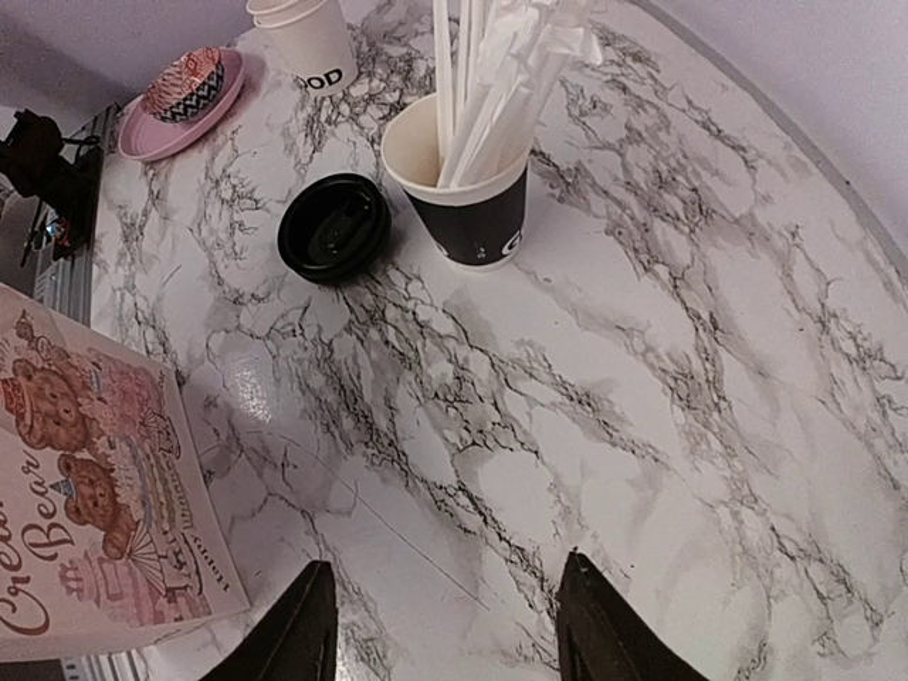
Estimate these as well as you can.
Is the cup at <474, 223> further left than the gripper is? Write 1 for yes and 0 for no.
Answer:
0
The gripper should point straight at the black lid. How far must it move in each in-plane direction?
Answer:
Left: 3.3 inches and up: 0.1 inches
What is the remaining forward travel for the fingers to reach the cup at <474, 223>?
Answer:
~8.8 inches
Measured only along the gripper's pointing direction, how far away from the fingertips is the black lid?
Answer:
~12.4 inches
Operator here: in the gripper camera, should I jog up or down to aim at the cup at <474, 223>?
Answer:
Up
